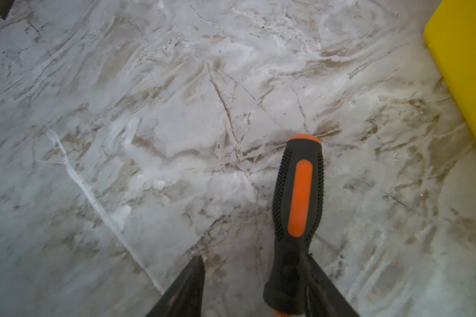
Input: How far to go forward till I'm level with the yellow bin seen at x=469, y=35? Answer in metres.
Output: 0.074 metres
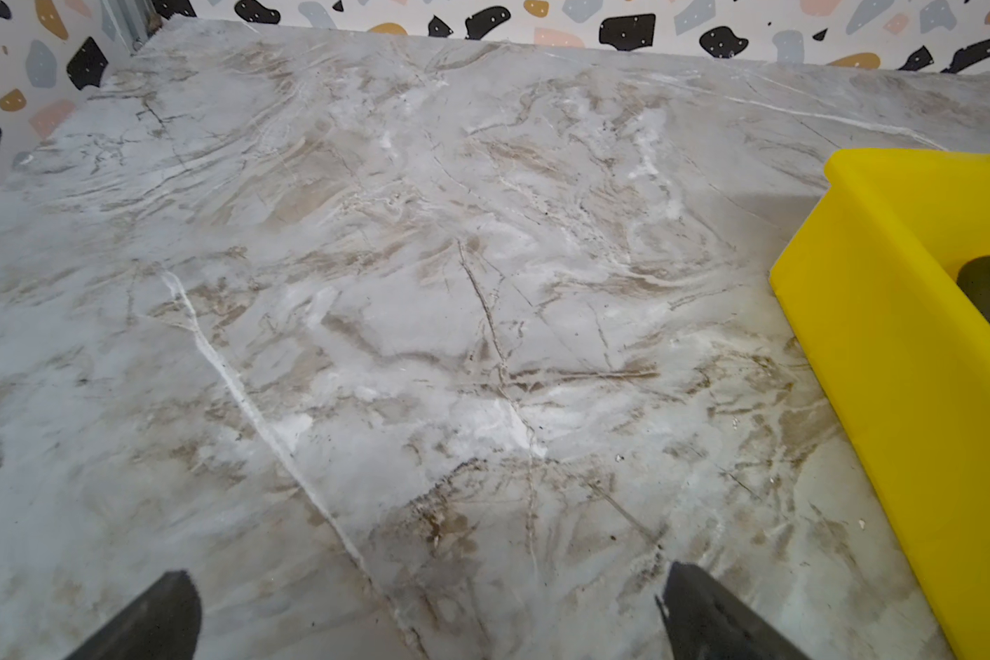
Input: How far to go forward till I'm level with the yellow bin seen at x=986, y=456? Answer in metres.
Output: 0.063 metres
